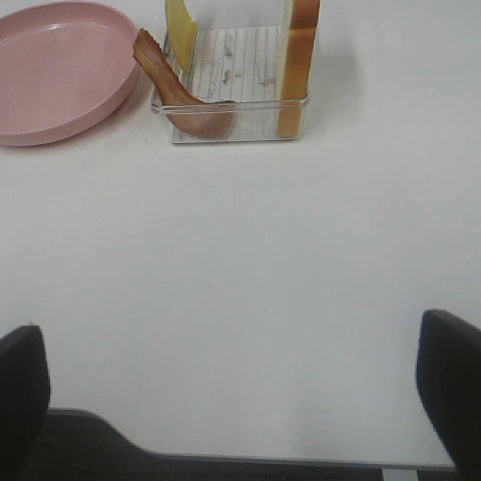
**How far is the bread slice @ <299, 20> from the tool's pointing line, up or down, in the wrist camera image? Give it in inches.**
Up: 3 inches

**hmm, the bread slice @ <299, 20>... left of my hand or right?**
Right

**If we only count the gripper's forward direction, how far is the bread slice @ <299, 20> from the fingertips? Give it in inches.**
11 inches

